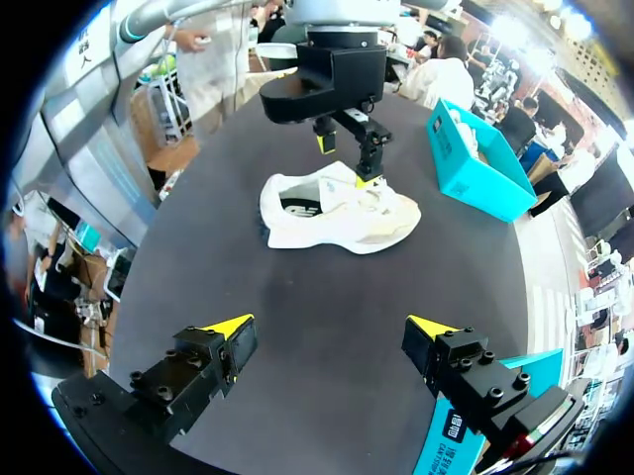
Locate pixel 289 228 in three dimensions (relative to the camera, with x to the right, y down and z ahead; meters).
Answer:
(-0.060, -0.022, 0.301)

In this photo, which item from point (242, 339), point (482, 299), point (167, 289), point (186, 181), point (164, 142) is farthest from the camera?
point (164, 142)

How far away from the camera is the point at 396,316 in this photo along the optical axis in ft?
1.079

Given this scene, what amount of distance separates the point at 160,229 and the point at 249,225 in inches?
8.24

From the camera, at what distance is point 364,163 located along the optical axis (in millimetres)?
215

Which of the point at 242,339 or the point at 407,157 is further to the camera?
the point at 407,157

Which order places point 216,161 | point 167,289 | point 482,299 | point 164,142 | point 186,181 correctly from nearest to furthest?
point 167,289 → point 482,299 → point 186,181 → point 216,161 → point 164,142

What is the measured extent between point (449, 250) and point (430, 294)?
11.7 centimetres

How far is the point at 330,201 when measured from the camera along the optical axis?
315 mm

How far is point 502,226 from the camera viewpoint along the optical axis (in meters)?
0.475

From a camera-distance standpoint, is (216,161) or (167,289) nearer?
(167,289)

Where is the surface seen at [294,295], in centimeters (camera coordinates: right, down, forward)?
(-5.8, 8.3, 32.3)

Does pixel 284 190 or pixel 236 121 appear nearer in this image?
pixel 284 190

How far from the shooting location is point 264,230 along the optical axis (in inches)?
14.36

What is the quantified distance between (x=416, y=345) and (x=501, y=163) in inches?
31.63

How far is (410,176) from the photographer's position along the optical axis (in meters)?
0.485

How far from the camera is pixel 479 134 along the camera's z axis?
57.5 cm

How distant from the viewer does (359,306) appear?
1.079 feet

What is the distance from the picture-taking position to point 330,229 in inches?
12.02

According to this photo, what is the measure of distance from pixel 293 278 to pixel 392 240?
18.3 cm

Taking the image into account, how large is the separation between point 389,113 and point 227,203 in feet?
2.080

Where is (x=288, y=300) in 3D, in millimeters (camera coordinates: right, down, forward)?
(-67, 90, 318)

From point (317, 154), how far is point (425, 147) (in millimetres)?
356
